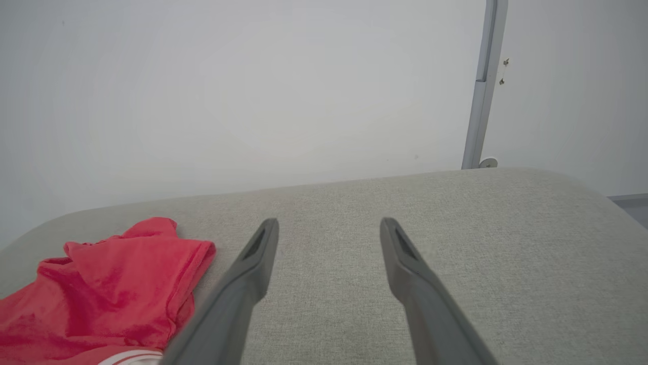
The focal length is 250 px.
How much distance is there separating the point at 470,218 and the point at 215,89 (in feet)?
1.695

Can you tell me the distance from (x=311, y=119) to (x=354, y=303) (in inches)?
15.72

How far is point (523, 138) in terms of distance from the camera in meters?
0.617

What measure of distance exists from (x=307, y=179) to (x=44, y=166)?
703 mm

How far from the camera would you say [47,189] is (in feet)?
2.217

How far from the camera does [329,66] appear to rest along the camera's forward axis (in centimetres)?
49.2

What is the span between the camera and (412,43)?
46.5 centimetres

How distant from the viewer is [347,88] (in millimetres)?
511

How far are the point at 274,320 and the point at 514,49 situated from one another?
2.189 feet

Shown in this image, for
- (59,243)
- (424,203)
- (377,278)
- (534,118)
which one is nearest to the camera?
(377,278)

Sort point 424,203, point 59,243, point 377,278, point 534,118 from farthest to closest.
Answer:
point 534,118
point 59,243
point 424,203
point 377,278

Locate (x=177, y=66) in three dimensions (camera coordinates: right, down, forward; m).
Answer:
(-0.290, -0.233, 0.500)

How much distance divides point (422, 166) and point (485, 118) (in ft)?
0.626

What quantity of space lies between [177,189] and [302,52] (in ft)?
1.530

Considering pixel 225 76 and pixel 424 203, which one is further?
pixel 225 76

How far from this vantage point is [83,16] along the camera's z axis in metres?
0.459

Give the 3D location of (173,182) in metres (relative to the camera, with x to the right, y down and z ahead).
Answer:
(-0.381, 0.003, 0.644)

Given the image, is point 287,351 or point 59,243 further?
point 59,243

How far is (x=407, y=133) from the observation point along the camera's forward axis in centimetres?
55.5

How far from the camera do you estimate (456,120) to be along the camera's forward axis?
1.757 ft

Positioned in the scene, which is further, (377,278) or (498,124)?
(498,124)

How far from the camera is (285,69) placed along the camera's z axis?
0.496m

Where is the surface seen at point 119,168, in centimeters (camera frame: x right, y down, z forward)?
(-51.3, -3.5, 62.7)
